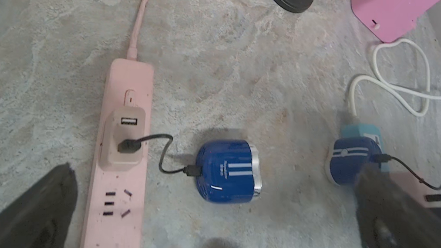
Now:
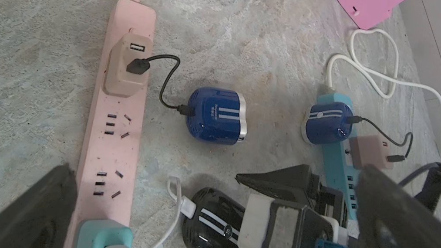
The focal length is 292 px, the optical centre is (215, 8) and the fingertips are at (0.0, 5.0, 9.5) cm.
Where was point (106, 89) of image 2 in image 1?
[101, 165]
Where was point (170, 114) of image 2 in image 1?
[177, 176]
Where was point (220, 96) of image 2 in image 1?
[230, 149]
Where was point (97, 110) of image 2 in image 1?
[94, 189]
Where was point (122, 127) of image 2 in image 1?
[122, 205]
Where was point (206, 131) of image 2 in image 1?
[217, 192]
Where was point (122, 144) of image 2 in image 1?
[122, 225]
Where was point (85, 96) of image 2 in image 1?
[84, 170]
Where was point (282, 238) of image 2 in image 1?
out of view
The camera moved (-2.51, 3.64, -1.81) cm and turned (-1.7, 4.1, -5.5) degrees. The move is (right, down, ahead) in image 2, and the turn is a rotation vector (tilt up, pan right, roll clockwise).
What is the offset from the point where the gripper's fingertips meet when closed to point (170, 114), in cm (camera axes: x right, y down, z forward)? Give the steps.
Same point in image 1: (177, 176)
Lens distortion: small, but non-square pixels can throw off triangulation
Depth ~ 31.6 cm
Right of the camera ~ -4.8 cm
Down from the camera ~ 10.7 cm
From the fingertips = (right, down, depth) - fingertips = (-4.8, 10.7, 31.6) - (0.0, 5.0, 9.5) = (-4.8, 5.7, 22.1) cm
Between the fingers? no
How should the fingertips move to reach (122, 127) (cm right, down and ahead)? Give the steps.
Same point in image 1: (122, 205)
Lens distortion: small, but non-square pixels can throw off triangulation
Depth ~ 26.8 cm
Right of the camera ~ -8.5 cm
Down from the camera ~ 10.2 cm
From the fingertips = (right, down, depth) - fingertips = (-8.5, 10.2, 26.8) - (0.0, 5.0, 9.5) = (-8.5, 5.2, 17.3) cm
Between the fingers? no
